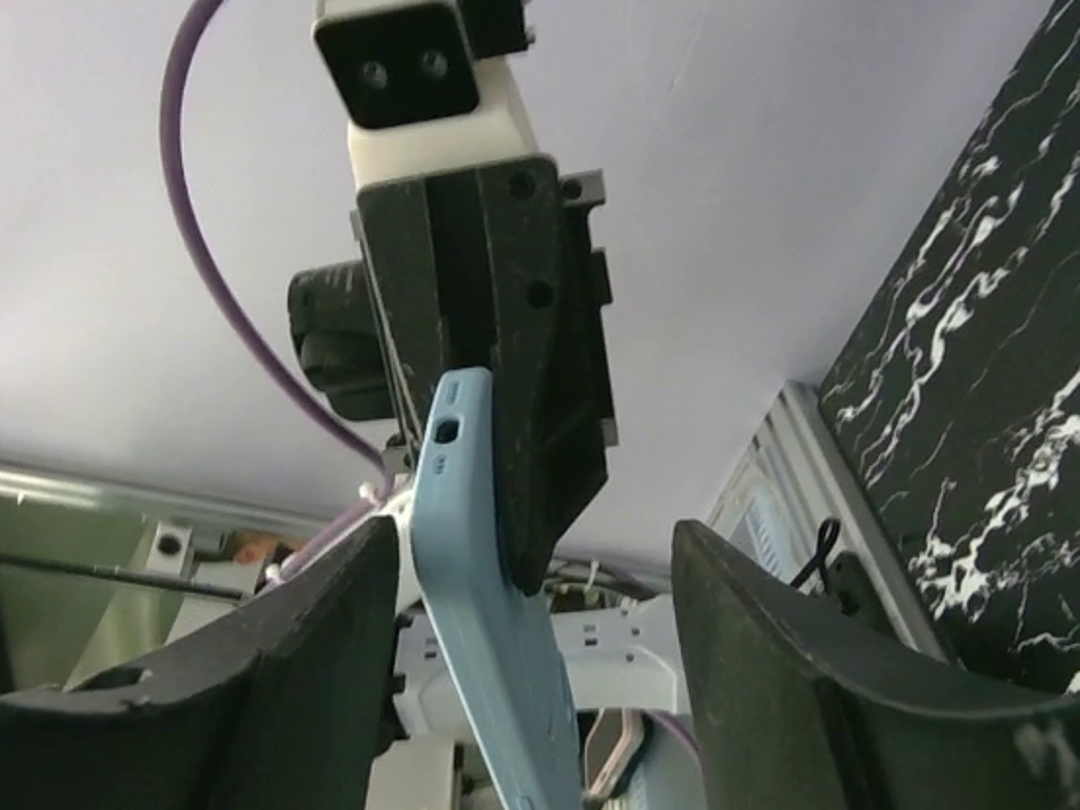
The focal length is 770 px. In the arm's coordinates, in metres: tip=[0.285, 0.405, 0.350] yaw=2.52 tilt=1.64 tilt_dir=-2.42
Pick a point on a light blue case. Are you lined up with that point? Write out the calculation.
Light blue case: at (494, 632)
Spot straight below the gripper: (534, 526)
Offset right in the image ≈ -0.023 m
Offset up in the image ≈ -0.009 m
Image right, in the arm's axes = (cos(yaw), sin(yaw)) = (cos(2.52), sin(2.52)) = (-0.813, 0.582)
Image up, in the arm's axes = (-sin(yaw), cos(yaw)) = (-0.582, -0.813)
Move = offset right × image right + offset up × image up = -0.023 × (-0.813, 0.582) + (-0.009) × (-0.582, -0.813) = (0.024, -0.006) m
New position = tip + move = (0.285, 0.405) + (0.024, -0.006) = (0.309, 0.399) m
Distance to move = √(0.024² + (-0.006)²) = 0.025 m
Lined up (within 0.02 m)? 0.025 ≥ 0.02, so no
